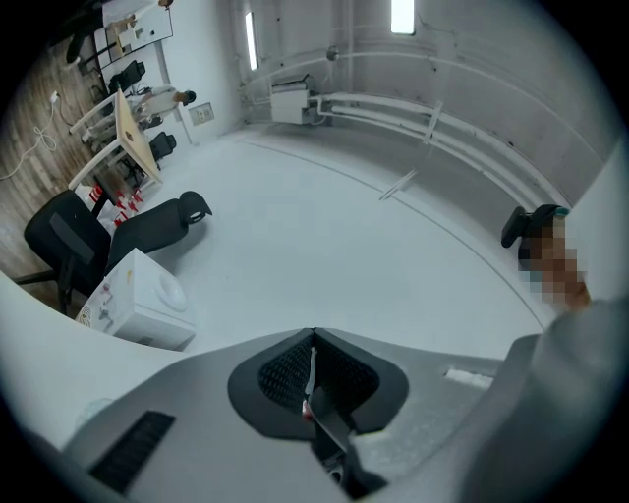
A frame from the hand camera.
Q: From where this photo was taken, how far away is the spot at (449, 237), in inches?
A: 29.1
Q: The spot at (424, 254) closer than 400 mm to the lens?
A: No
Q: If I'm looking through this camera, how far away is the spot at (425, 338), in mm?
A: 448
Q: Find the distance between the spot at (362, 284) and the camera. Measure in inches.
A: 23.4
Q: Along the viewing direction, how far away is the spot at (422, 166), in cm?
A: 141.1
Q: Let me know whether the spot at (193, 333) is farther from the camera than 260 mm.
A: Yes
